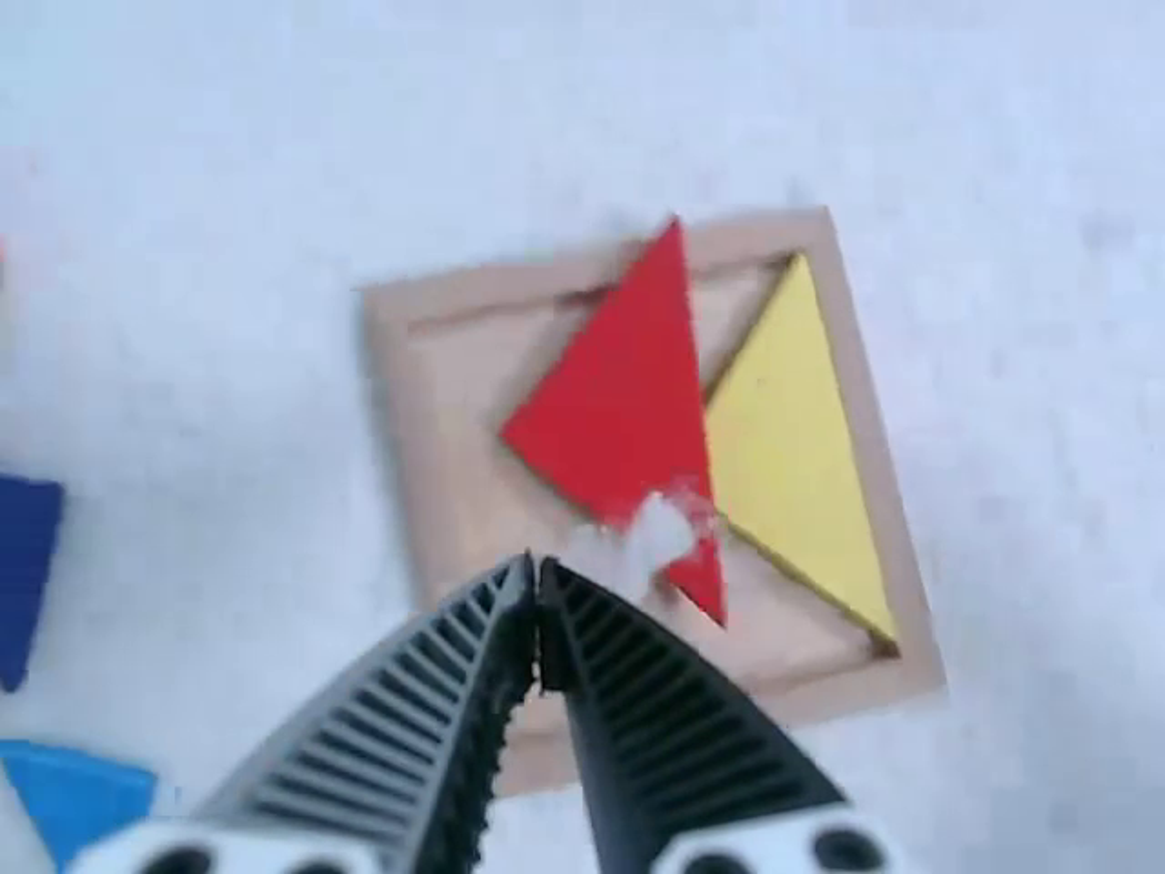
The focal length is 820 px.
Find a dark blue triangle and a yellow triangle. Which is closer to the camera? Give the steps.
Dark blue triangle: pixel (22, 548), depth ≈ 18.7 cm
Yellow triangle: pixel (792, 457), depth ≈ 21.1 cm
Depths: 18.7 < 21.1
Closer to the camera: dark blue triangle
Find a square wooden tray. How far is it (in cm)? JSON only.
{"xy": [446, 439], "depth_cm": 20.7}
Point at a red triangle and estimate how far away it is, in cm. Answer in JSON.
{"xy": [619, 410], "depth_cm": 20.7}
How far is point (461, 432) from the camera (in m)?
0.208
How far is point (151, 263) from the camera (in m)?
0.206
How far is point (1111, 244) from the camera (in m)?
0.233
